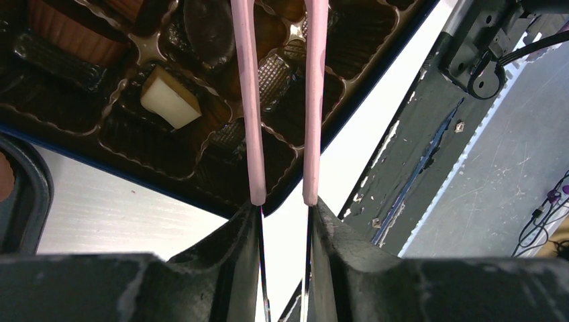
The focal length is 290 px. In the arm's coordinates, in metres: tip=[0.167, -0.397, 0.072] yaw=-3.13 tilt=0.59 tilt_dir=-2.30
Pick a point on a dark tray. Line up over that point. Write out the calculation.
Dark tray: at (74, 111)
Where the gripper would land: (248, 152)
Offset right in the image: about -0.082 m
Offset up in the image: about 0.049 m
Image right, in the arm's axes = (cos(yaw), sin(yaw)) = (cos(-3.13), sin(-3.13)) = (-1.000, -0.012)
Image up, in the arm's axes = (-sin(yaw), cos(yaw)) = (0.012, -1.000)
Move = offset right * image right + offset up * image up = -0.082 * (-1.000, -0.012) + 0.049 * (0.012, -1.000) = (0.083, -0.048) m
Target = tip + move = (0.167, -0.397) + (0.083, -0.048) = (0.250, -0.445) m
Length of the move = sqrt(0.083^2 + (-0.048)^2) = 0.096 m
Lined up before the move (within 0.02 m)? 0.096 >= 0.02, so no
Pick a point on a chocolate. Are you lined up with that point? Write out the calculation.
Chocolate: at (64, 21)
Where the gripper would land: (248, 152)
Offset right in the image: about -0.077 m
Offset up in the image: about 0.082 m
Image right, in the arm's axes = (cos(yaw), sin(yaw)) = (cos(-3.13), sin(-3.13)) = (-1.000, -0.012)
Image up, in the arm's axes = (-sin(yaw), cos(yaw)) = (0.012, -1.000)
Move = offset right * image right + offset up * image up = -0.077 * (-1.000, -0.012) + 0.082 * (0.012, -1.000) = (0.078, -0.081) m
Target = tip + move = (0.167, -0.397) + (0.078, -0.081) = (0.245, -0.478) m
Length of the move = sqrt(0.078^2 + (-0.081)^2) = 0.112 m
Lined up (within 0.02 m)? 0.112 >= 0.02, so no
